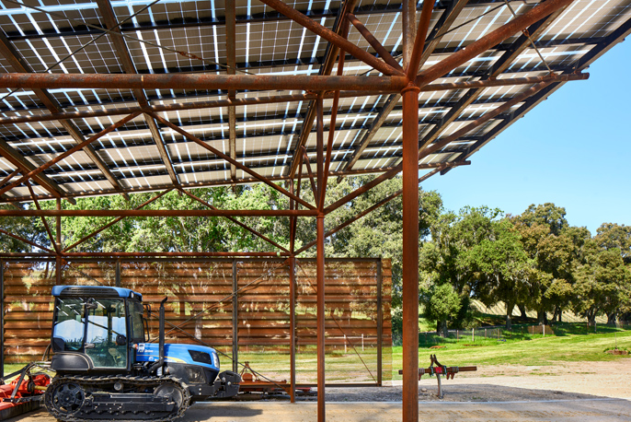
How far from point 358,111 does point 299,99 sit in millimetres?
1859

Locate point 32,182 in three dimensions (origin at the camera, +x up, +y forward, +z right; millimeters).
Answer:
(765, 14578, -7701)

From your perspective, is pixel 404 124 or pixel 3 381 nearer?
pixel 404 124

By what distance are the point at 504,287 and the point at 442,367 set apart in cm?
2893

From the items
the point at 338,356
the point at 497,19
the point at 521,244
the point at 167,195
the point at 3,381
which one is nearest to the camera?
the point at 497,19

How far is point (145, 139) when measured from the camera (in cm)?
1226

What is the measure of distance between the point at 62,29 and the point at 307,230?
2682 cm

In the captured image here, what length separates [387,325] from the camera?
16.4 m

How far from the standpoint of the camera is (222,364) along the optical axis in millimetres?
15526

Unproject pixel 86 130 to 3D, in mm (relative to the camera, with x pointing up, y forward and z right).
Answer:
(1749, 11723, -4970)

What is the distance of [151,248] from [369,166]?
1721 centimetres

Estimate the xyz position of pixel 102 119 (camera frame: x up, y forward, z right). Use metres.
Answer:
(1.91, 11.30, -4.46)

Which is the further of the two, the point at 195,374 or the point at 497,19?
the point at 195,374

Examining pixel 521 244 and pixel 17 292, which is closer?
pixel 17 292

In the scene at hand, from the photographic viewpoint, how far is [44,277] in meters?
16.2

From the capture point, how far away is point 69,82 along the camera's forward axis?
5.51m

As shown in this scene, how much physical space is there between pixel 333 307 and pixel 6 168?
31.1ft

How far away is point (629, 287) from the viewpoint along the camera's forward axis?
4692 cm

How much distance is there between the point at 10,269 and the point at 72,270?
1.77 meters

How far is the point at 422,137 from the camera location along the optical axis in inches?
524

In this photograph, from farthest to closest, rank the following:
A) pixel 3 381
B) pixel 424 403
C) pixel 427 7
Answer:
pixel 424 403
pixel 3 381
pixel 427 7

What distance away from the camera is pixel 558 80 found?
387 inches

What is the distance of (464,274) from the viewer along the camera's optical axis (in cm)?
4003
